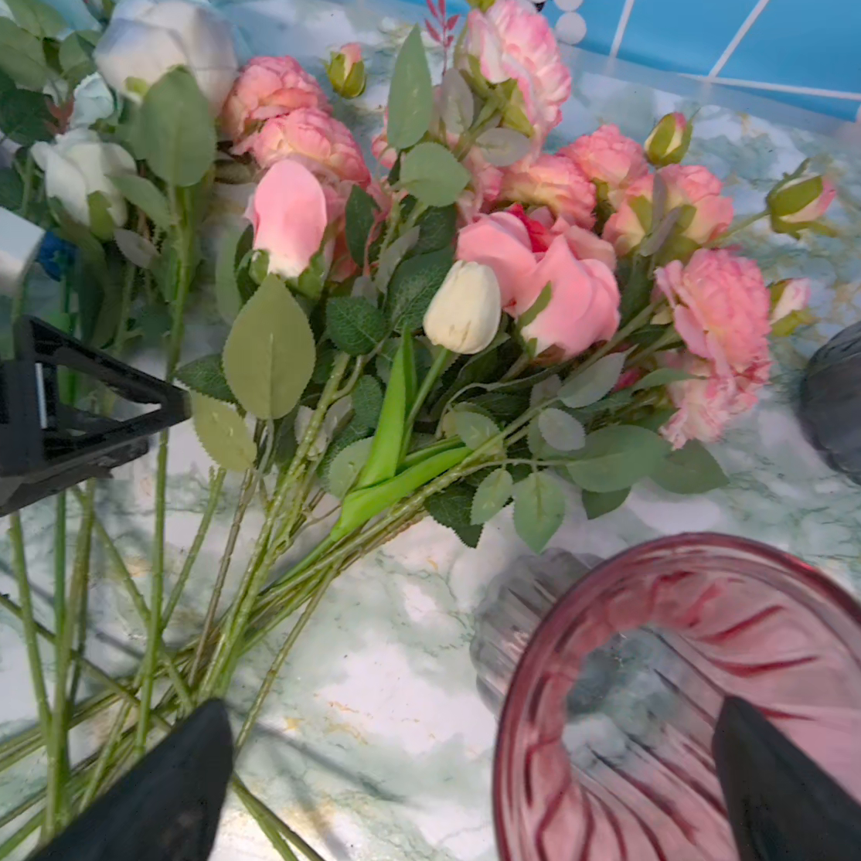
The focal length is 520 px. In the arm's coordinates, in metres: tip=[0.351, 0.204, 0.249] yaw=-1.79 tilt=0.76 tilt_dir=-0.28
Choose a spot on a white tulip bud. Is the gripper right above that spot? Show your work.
White tulip bud: pixel (464, 314)
Where the gripper would land: (438, 638)
Offset right in the picture ≈ 0.008 m
Offset up in the picture ≈ 0.150 m
Picture right, in the arm's axes = (cos(yaw), sin(yaw)) = (cos(-1.79), sin(-1.79)) = (-0.217, -0.976)
Picture up, in the arm's axes = (-sin(yaw), cos(yaw)) = (0.976, -0.217)
Move = offset right × picture right + offset up × picture up = 0.008 × (-0.217, -0.976) + 0.150 × (0.976, -0.217) = (0.145, -0.040) m
New position = tip + move = (0.351, 0.204) + (0.145, -0.040) = (0.496, 0.164) m
Distance to move = √(0.145² + (-0.040)²) = 0.150 m
Lined up (within 0.02 m)? 0.150 ≥ 0.02, so no
